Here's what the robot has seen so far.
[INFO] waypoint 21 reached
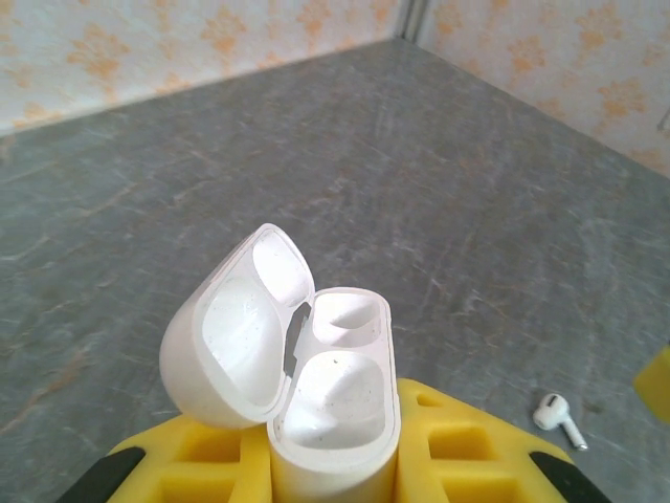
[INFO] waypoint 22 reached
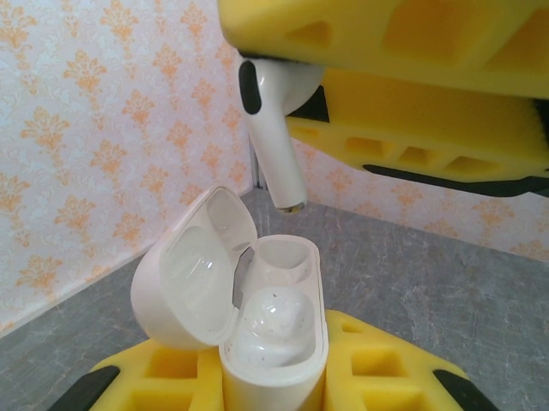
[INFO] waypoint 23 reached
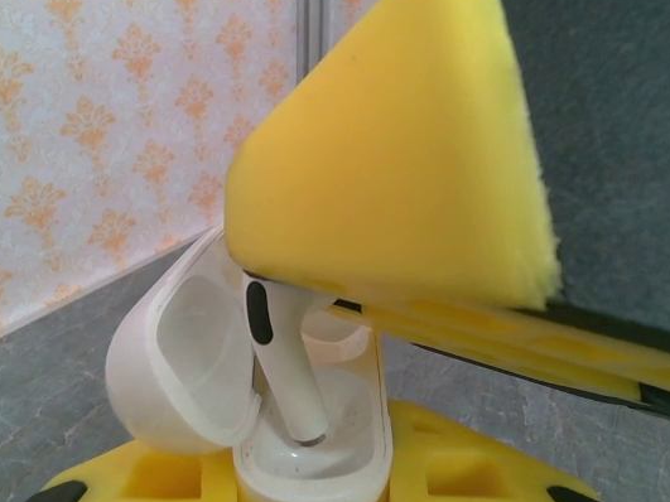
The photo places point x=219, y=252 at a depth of 3 in.
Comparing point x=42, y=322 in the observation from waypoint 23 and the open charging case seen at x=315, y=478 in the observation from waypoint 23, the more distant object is point x=42, y=322 in the observation from waypoint 23.
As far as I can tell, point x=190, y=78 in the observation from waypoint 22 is 24 in from the camera.
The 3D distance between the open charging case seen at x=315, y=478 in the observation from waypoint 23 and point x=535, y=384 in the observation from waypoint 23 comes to 16 in.
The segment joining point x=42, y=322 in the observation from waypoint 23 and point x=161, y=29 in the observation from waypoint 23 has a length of 13 in.
